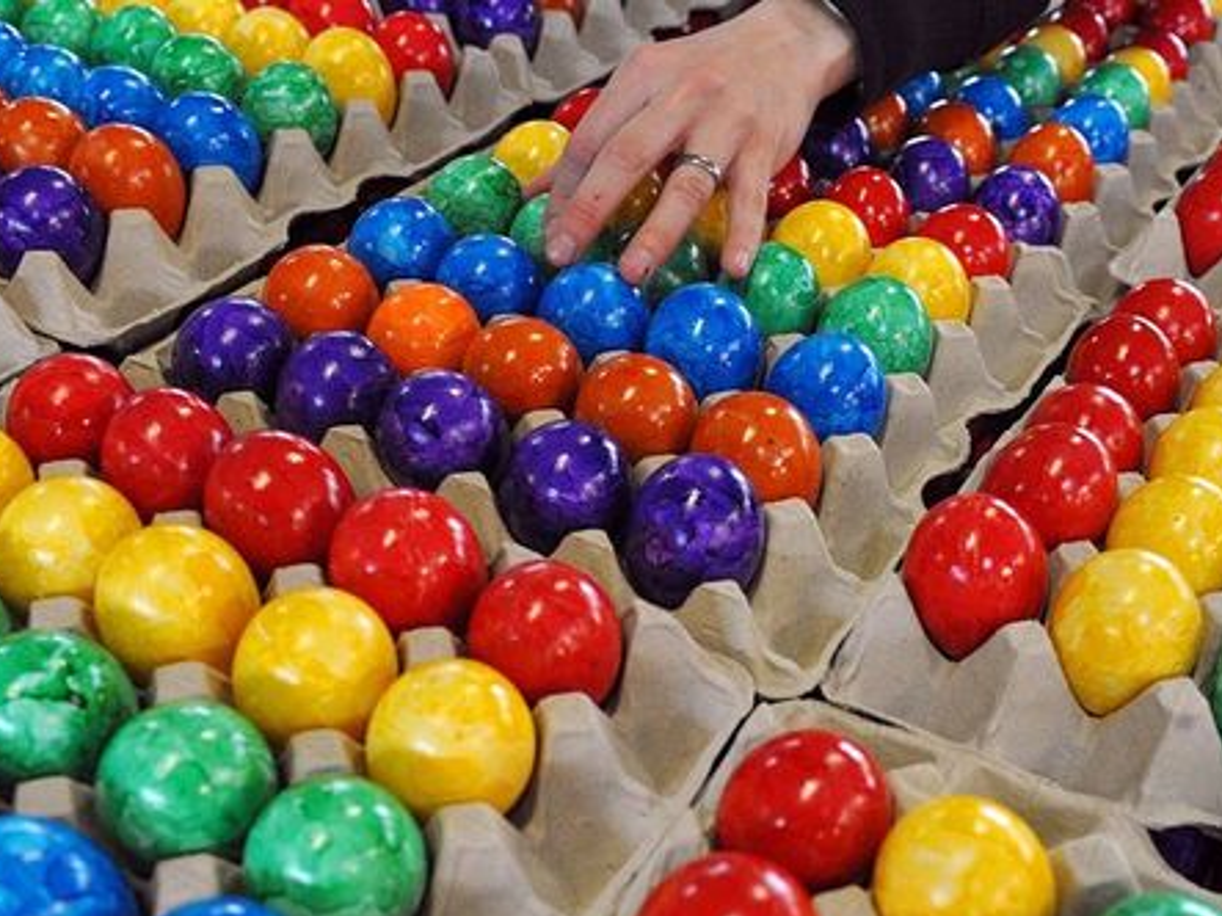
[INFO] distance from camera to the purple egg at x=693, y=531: 0.641 m
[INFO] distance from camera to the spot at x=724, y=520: 0.642 m
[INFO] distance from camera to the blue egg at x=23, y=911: 0.521 m
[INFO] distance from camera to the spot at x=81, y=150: 0.801 m
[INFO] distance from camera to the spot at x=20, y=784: 0.573 m
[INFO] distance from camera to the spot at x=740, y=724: 0.612 m
